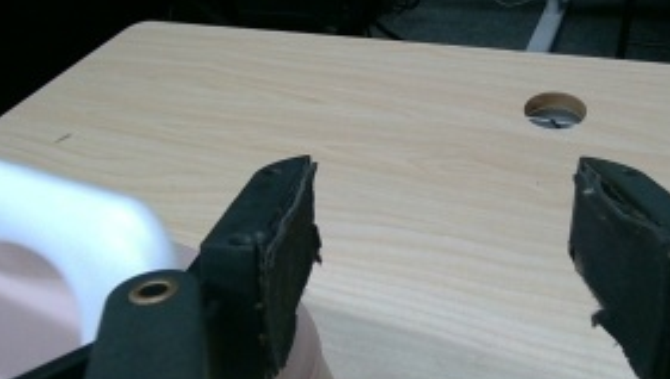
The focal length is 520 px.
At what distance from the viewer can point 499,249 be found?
32.7 cm

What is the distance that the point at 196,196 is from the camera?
1.402 ft

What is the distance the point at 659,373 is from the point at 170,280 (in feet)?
0.229

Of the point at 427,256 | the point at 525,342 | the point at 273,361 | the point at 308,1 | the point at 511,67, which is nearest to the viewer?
the point at 273,361

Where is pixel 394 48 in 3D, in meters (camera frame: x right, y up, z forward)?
(0.062, 0.145, 0.523)

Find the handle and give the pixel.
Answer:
(15,222)

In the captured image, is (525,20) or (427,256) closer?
(427,256)

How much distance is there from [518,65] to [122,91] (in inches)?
16.04

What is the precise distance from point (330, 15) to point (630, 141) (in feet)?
4.616

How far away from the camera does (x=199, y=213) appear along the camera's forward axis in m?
0.413

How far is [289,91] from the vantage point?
507 millimetres

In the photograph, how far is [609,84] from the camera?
1.357 feet

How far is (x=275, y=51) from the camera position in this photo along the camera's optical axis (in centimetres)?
56.8

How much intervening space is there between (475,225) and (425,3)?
1.689 metres

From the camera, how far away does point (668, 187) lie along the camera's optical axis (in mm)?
327

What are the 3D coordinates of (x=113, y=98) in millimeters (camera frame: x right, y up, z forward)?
(-227, 95, 563)

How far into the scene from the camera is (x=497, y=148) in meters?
0.390

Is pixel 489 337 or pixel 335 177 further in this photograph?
pixel 335 177
